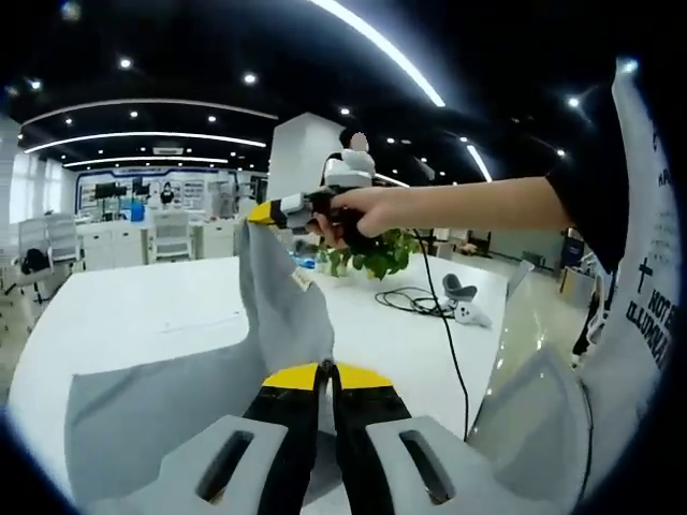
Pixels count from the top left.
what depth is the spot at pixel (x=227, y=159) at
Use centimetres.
579.5 centimetres
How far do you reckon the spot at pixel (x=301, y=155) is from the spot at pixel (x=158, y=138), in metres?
4.260 metres
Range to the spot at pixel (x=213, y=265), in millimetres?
945 millimetres
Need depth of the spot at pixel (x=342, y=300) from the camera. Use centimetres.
75.6 centimetres
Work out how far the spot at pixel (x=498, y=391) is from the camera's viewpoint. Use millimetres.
320 millimetres
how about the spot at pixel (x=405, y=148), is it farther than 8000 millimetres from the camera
no
